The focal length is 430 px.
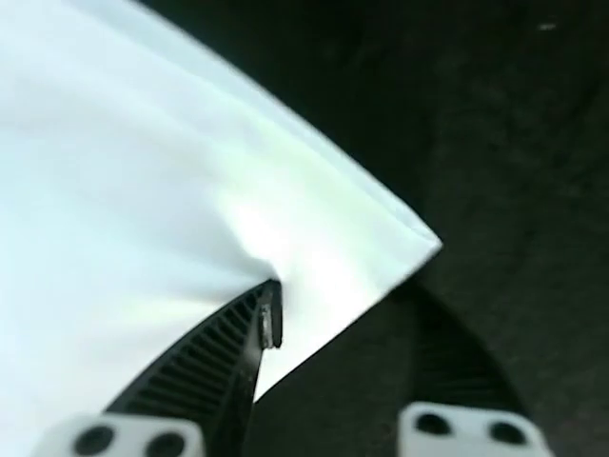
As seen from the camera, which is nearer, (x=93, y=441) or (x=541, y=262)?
(x=93, y=441)

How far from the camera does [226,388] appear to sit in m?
0.09

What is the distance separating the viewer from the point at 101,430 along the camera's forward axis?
7.5cm

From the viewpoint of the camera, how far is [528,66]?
8.7 cm

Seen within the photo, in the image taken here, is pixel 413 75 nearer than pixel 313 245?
Yes

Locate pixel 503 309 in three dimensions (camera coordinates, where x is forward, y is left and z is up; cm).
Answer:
(12.2, -5.3, -2.3)

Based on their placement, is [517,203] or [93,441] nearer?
[93,441]

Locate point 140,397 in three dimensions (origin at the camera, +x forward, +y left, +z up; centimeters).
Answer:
(8.6, 3.5, -3.4)

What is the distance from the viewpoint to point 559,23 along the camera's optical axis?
0.08m

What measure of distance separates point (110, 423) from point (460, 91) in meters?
0.09

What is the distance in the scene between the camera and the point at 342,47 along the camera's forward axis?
0.289 feet

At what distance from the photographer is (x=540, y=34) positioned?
0.276ft

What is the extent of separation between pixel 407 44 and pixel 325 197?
0.146 feet

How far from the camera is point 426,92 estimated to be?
92 millimetres

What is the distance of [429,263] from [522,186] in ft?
0.10

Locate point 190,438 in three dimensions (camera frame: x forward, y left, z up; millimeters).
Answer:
(73, 21, -36)

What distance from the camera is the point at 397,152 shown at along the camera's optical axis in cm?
10.0

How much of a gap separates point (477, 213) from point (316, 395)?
88 mm

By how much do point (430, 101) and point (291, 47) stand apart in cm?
3.2

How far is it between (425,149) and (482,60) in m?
0.02

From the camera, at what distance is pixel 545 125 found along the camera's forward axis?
93 mm
